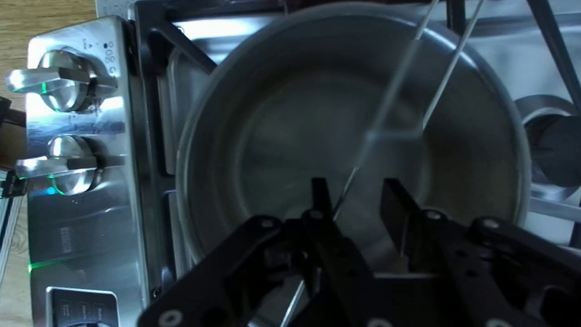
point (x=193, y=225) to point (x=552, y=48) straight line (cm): 29.3
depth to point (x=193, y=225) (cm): 16.2
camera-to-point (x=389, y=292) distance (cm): 8.6
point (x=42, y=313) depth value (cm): 31.6
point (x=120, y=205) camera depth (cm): 28.6
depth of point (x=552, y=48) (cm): 25.8
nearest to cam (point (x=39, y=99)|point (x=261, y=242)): point (x=261, y=242)
